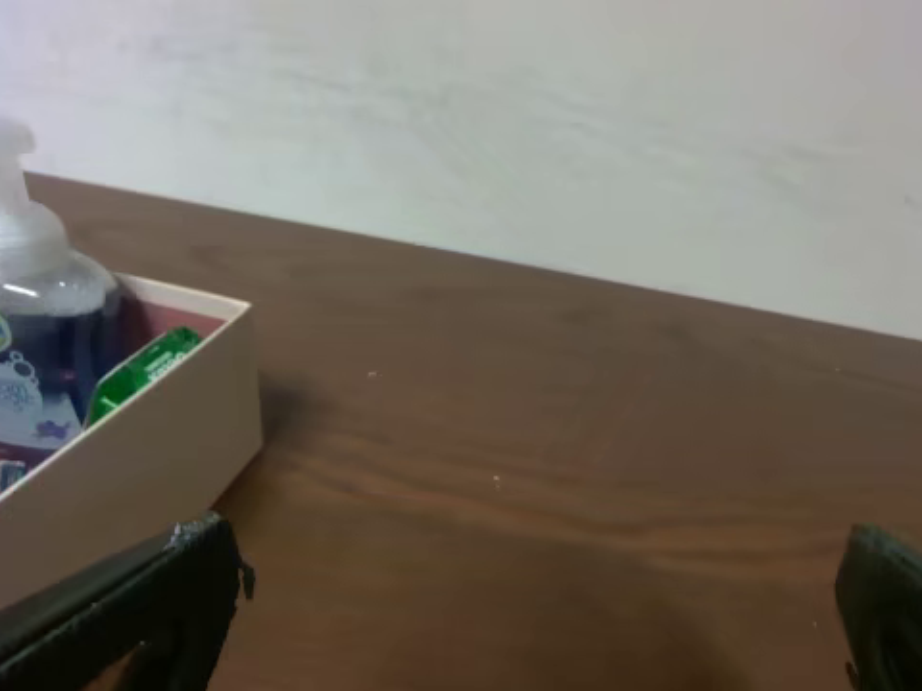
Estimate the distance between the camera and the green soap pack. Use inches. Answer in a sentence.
The green soap pack is at a depth of 10.4 in.

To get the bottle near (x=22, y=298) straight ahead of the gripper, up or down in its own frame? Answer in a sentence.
For pointing at the bottle near (x=22, y=298), the required vertical shift in the gripper's frame is down.

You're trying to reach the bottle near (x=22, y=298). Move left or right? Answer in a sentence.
In the photo, the bottle near (x=22, y=298) is found to the left of the gripper.

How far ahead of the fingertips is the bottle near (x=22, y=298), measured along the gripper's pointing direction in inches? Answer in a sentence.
Ignoring sideways offset, the bottle near (x=22, y=298) is ahead of the fingertips along the gripper's pointing direction by 6.9 in.

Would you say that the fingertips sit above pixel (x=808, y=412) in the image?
No.

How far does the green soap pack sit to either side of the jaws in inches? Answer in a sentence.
The side-to-side move that centers the gripper on the green soap pack is 6.2 in left.

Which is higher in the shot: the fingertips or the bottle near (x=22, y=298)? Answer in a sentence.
The bottle near (x=22, y=298) is higher in the shot.

